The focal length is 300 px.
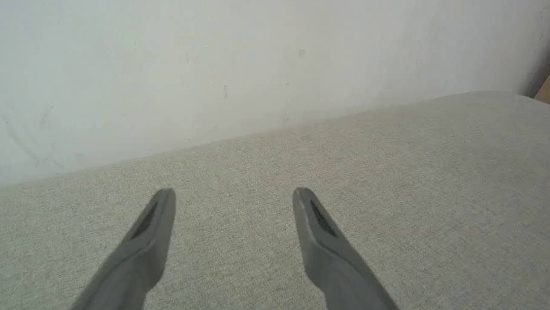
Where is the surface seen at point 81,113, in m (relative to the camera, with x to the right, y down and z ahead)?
(-0.228, -0.049, 0.331)

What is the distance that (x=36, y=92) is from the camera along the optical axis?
11.49 inches

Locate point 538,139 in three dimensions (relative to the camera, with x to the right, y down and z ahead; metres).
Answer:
(0.308, -0.018, 0.367)

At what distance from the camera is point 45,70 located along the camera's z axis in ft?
0.939

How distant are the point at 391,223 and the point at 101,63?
327mm

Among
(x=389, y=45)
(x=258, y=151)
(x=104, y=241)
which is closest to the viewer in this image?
(x=104, y=241)

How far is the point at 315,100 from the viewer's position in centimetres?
52.5

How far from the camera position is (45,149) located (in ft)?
1.086

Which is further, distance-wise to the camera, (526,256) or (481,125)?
(481,125)

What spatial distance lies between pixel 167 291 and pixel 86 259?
60mm

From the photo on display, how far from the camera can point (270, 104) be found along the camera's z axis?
47.8 centimetres

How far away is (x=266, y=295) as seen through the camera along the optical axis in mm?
163

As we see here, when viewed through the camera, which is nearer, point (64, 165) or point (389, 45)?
point (64, 165)

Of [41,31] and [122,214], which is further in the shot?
[41,31]

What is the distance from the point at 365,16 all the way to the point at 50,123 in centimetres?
46.7

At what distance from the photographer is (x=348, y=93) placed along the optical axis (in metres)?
0.559

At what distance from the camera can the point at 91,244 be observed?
184mm

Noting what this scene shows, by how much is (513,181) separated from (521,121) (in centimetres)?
18.8

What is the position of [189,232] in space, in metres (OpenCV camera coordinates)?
(-0.058, 0.053, 0.197)

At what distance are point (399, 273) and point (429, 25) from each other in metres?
0.540

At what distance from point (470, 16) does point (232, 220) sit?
2.214 feet

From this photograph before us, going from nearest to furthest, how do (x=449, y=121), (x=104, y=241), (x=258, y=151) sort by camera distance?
1. (x=104, y=241)
2. (x=258, y=151)
3. (x=449, y=121)

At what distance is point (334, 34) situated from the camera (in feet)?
1.522
